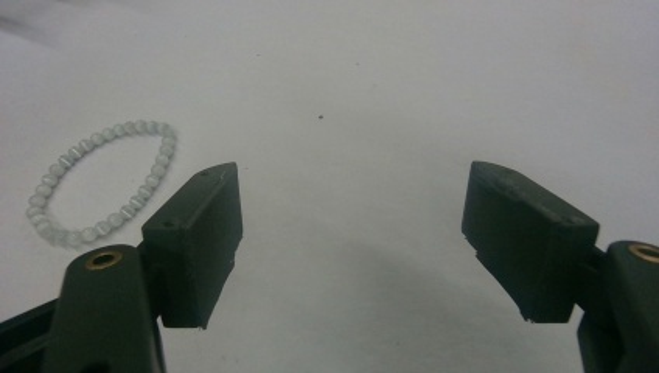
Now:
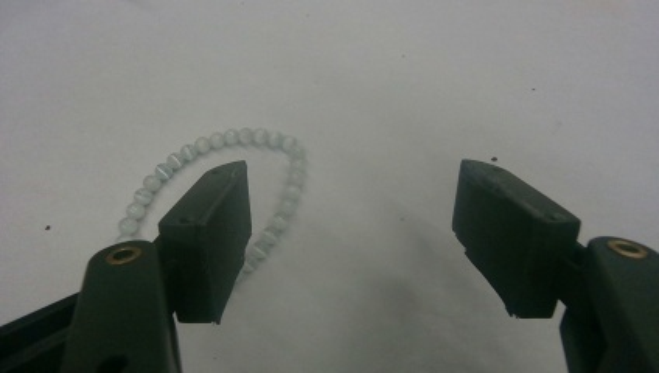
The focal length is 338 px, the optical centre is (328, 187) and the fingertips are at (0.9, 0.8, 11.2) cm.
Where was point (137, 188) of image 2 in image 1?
[44, 174]
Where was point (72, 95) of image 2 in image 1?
out of view
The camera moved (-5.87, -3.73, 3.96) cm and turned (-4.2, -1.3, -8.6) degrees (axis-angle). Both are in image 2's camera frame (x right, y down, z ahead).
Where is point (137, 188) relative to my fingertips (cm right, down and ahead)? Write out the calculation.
In image 1: (44, 174)
Lens distortion: small
With the camera's turn undone = (44, 174) rotated by (4.2, 1.3, 8.6) degrees = (61, 108)
Disparity in y = 108 - 188 = -80 px
Pixels from centre = 108 - 187 = -79 px
Depth = (focal length * move down - pixels from centre * move ahead) / disparity = (338 * (-3.73) - (-79) * 3.96) / (-80) = (-1260.74 - (-312.84)) / (-80) = -947.9 / (-80) = 11.8 cm
Right of the camera = (x - centre x) * depth / focal length = (137 - 328) * 11.8 / 338 = -6.7 cm
Down from the camera = (y - centre y) * depth / focal length = (188 - 187) * 11.8 / 338 = 0.0 cm
Offset = (right, down, depth) - fingertips = (-6.7, 0.0, 11.8) - (0.9, 0.8, 11.2) = (-7.6, -0.8, 0.6) cm
Would closing now pinch that exact spot? no
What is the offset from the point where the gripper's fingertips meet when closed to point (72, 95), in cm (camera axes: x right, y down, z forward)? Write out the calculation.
In image 1: out of view, so can't triangulate
Estimated depth ~ 14.1 cm
Right of the camera = (x - centre x) * depth / focal length = (72 - 328) * 14.1 / 338 = -10.7 cm
Down from the camera = (y - centre y) * depth / focal length = (95 - 187) * 14.1 / 338 = -3.8 cm
Offset = (right, down, depth) - fingertips = (-10.7, -3.8, 14.1) - (0.9, 0.8, 11.2) = (-11.6, -4.6, 2.9) cm
Would closing now pinch that exact spot? no
